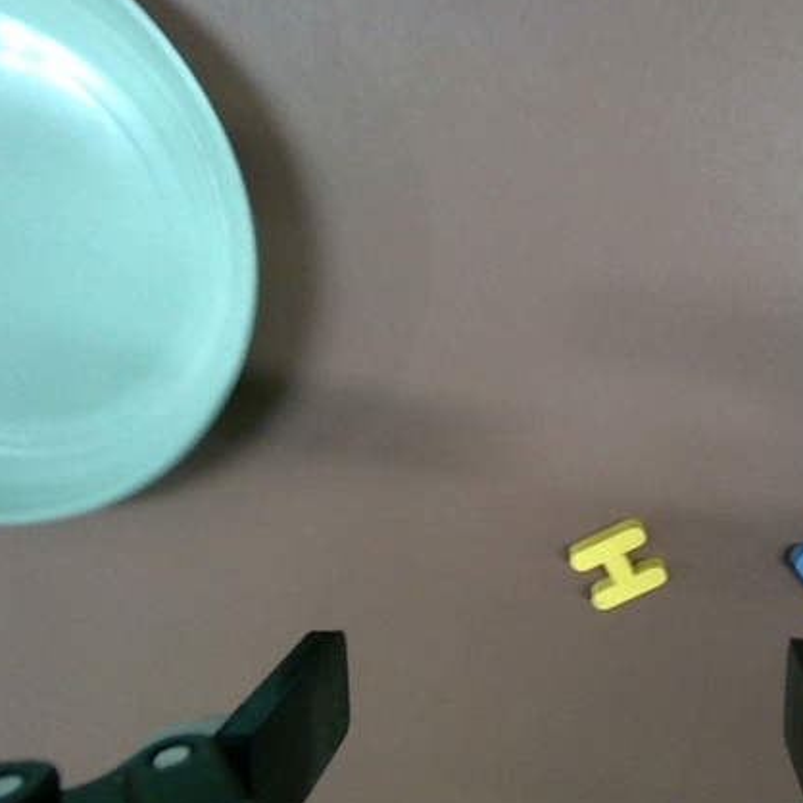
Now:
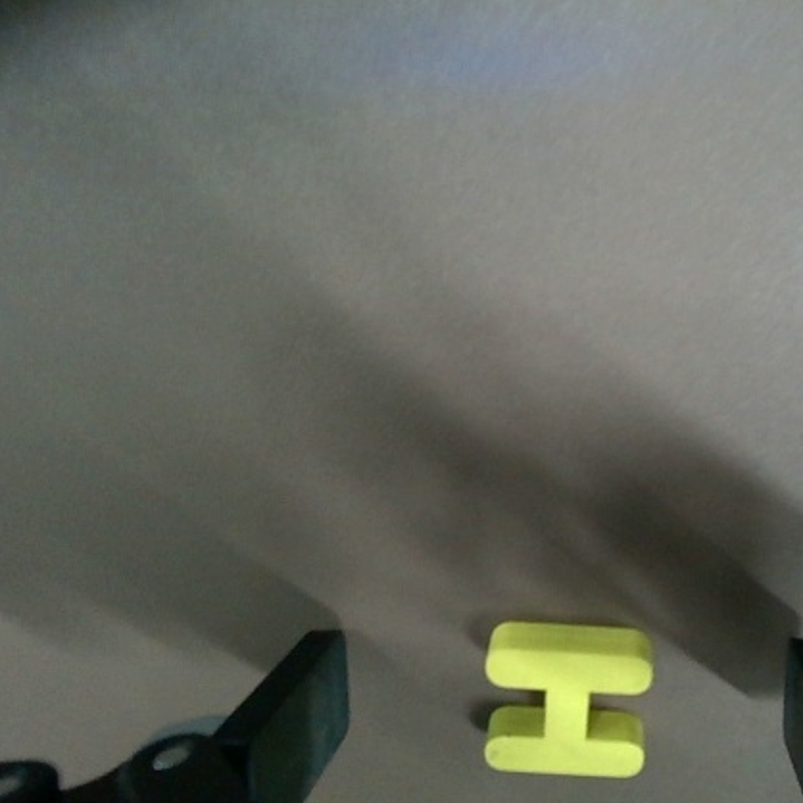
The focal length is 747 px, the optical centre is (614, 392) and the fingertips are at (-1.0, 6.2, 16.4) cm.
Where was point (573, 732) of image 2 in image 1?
[625, 575]
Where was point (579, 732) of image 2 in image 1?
[628, 574]
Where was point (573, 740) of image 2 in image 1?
[627, 578]
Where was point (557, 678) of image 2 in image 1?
[605, 554]
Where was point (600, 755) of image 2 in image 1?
[643, 579]
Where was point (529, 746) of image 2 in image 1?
[611, 592]
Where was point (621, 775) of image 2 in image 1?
[659, 583]
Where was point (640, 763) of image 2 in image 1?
[665, 575]
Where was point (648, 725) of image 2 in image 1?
[662, 557]
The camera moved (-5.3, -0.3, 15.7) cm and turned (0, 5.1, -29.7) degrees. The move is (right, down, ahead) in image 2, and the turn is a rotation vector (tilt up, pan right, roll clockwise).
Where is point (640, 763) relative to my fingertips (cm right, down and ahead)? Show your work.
In image 1: (665, 575)
Lens distortion: small
Without the rotation = (665, 575) rotated by (0, -5.1, 29.7) degrees = (504, 560)
Disparity in y = 560 − 763 = -203 px
Pixels from centre = 560 − 392 = 168 px
Depth = (focal length × move down − pixels from centre × move ahead) ÷ disparity = (747 × (-0.3) − 168 × 15.7) ÷ (-203) = (-224.1 − 2637.6) ÷ (-203) = -2861.7 ÷ (-203) = 14.1 cm
Right of the camera = (x − centre x) × depth ÷ focal length = (640 − 614) × 14.1 ÷ 747 = 0.5 cm
Down from the camera = (y − centre y) × depth ÷ focal length = (763 − 392) × 14.1 ÷ 747 = 7.0 cm
Offset = (right, down, depth) − fingertips = (0.5, 7.0, 14.1) − (-1.0, 6.2, 16.4) = (1.5, 0.8, -2.3) cm
Between the fingers? yes
